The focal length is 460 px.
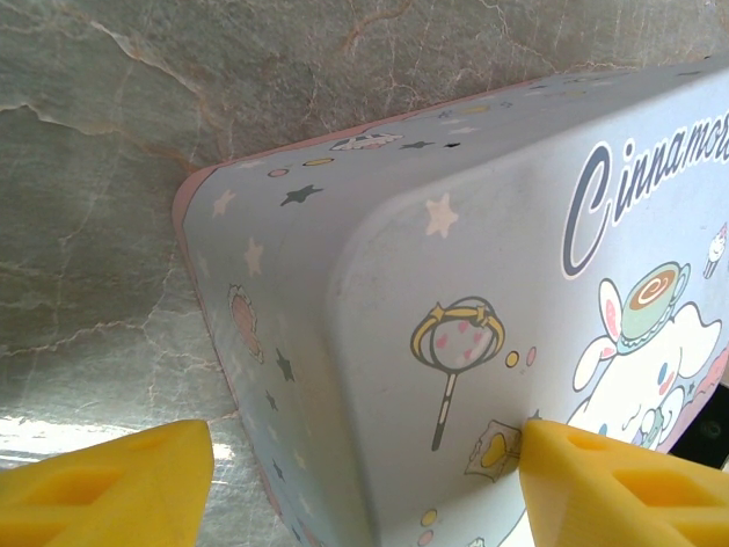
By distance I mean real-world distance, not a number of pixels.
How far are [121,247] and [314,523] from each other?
77 mm

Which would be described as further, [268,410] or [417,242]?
[268,410]

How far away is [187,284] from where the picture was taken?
11.7 centimetres

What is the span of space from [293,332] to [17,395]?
0.08 meters

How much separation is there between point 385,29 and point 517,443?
118mm

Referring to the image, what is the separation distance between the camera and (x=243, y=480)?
0.14 m

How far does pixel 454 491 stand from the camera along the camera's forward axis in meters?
0.08

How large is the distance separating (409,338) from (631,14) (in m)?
0.23

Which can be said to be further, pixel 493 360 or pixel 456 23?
pixel 456 23

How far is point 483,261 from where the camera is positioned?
69 millimetres

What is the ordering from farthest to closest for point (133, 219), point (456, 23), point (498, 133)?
point (456, 23)
point (133, 219)
point (498, 133)

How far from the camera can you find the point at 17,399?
0.10 metres

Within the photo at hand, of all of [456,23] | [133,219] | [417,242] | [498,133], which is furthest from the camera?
[456,23]

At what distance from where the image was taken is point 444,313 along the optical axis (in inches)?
2.64

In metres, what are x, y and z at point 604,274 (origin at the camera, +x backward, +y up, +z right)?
(-0.094, 0.000, 0.049)

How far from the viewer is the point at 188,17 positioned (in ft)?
0.34

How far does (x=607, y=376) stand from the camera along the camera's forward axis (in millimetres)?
109

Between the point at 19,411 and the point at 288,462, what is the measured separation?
62 millimetres

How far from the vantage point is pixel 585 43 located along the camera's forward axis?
0.653 ft

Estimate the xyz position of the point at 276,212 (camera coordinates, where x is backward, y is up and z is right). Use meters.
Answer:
(-0.069, 0.009, -0.013)

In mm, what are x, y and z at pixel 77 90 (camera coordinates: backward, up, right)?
(-93, 38, -60)

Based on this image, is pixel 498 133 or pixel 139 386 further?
pixel 139 386

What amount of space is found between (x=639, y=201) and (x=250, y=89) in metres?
0.09
